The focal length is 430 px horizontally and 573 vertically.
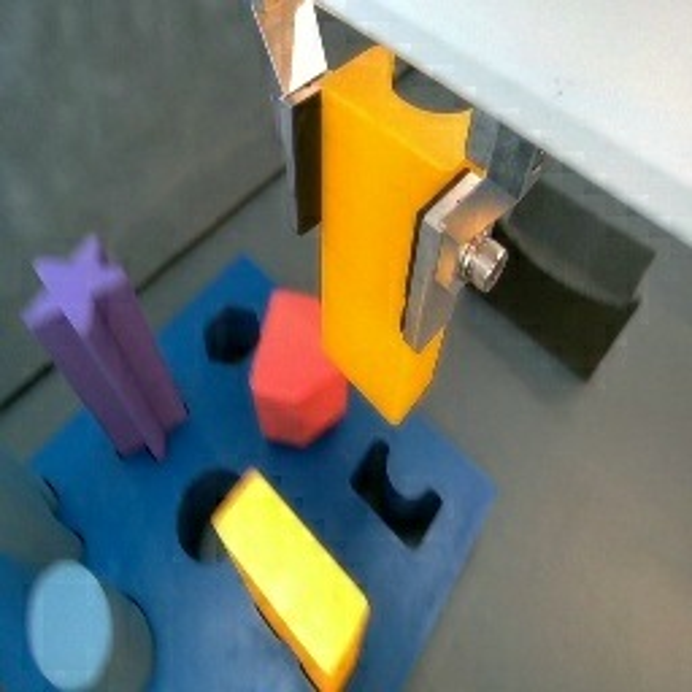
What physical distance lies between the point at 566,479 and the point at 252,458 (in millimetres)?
226

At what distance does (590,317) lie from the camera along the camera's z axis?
315 millimetres

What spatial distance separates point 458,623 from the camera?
10.50 inches

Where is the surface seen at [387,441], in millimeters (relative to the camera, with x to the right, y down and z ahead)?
(31, 44, 267)

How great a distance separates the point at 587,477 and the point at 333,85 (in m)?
0.289

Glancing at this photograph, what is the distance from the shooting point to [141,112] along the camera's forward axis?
374mm

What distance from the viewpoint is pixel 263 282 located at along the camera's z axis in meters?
0.325

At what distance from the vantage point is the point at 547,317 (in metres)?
0.343

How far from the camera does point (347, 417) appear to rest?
274 mm

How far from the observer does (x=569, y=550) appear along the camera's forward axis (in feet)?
0.940

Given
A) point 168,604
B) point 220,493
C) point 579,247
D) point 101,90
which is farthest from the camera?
point 579,247

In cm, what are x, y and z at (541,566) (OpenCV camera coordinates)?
(13.7, 11.0, 28.2)

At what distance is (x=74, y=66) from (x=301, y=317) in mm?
273

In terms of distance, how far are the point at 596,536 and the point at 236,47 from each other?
1.462 feet

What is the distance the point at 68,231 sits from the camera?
34.6 centimetres

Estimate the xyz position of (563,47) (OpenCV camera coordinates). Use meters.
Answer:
(0.035, -0.035, 0.065)

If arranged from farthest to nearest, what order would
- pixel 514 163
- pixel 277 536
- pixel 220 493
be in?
pixel 220 493, pixel 277 536, pixel 514 163

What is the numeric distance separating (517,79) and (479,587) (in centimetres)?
26.3

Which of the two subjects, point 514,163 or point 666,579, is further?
point 666,579

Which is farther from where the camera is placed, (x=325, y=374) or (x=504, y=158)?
(x=325, y=374)

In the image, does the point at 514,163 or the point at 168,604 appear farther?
the point at 168,604

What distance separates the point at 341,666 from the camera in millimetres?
141

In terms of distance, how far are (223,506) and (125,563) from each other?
0.069m
